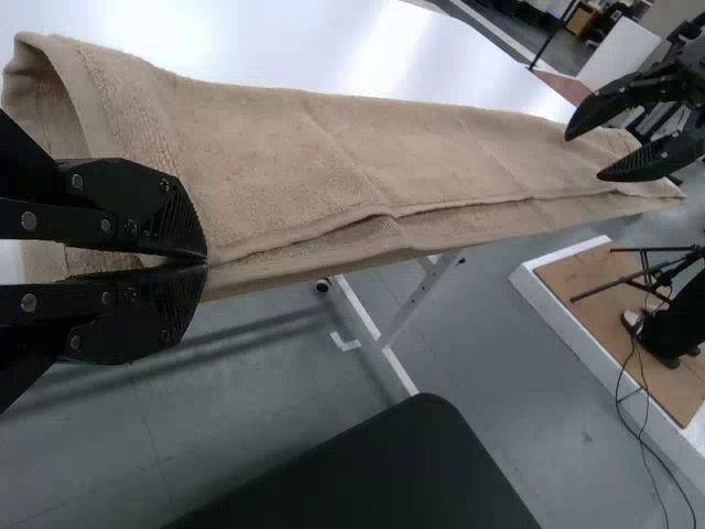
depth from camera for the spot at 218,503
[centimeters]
57.2 cm from the camera.

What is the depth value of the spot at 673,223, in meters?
Close to 3.183 m.

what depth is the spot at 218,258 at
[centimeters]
Somewhere near 20.8 cm.

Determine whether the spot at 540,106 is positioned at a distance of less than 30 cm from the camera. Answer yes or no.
no

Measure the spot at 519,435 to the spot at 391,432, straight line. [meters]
Roughly 0.723 m.

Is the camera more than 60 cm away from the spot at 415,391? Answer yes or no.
yes

